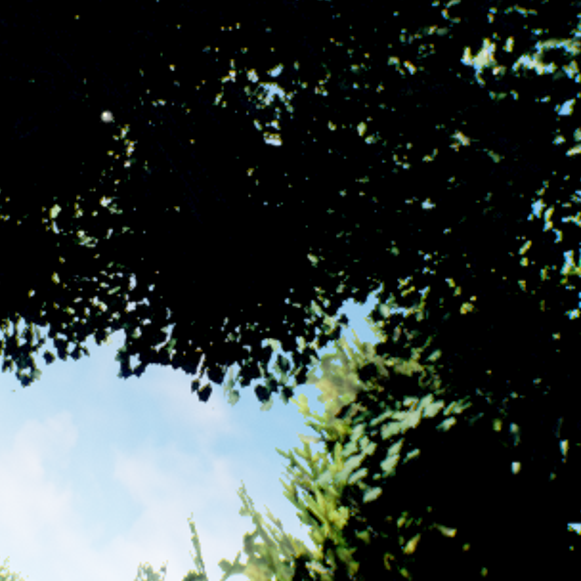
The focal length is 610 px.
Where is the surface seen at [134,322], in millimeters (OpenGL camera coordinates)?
(-2577, -505, -9656)

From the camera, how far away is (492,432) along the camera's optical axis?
36.6ft

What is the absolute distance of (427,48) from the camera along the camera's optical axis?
358 inches

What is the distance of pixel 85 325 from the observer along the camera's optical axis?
908 centimetres

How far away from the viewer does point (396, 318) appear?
296 inches

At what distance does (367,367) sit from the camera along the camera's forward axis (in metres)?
7.84

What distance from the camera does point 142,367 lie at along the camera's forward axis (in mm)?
9250

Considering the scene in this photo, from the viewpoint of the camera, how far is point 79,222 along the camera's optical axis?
8976 mm

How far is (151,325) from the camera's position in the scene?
960 centimetres

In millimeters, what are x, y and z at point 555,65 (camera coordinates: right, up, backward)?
(3670, 3241, -9548)

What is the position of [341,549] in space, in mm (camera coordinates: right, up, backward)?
(638, -3716, -9133)

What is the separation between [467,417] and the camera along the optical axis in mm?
10926
